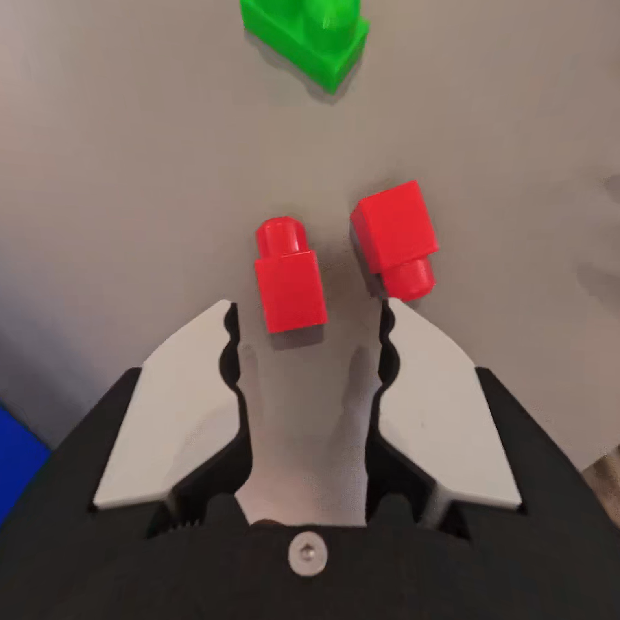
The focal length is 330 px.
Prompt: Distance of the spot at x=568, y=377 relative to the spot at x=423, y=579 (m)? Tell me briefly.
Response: The spot at x=568, y=377 lies at a distance from the spot at x=423, y=579 of about 0.219 meters.

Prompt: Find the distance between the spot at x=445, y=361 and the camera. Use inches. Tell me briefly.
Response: Seen from the camera, the spot at x=445, y=361 lies at a depth of 3.6 inches.

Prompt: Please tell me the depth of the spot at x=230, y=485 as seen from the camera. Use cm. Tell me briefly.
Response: The spot at x=230, y=485 is at a depth of 7.1 centimeters.

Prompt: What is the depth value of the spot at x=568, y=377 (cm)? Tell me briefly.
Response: The spot at x=568, y=377 sits 20.5 centimeters from the camera.

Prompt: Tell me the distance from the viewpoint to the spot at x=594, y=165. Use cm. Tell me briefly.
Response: Seen from the camera, the spot at x=594, y=165 lies at a depth of 20.4 centimeters.

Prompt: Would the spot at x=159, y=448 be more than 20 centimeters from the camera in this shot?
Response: no

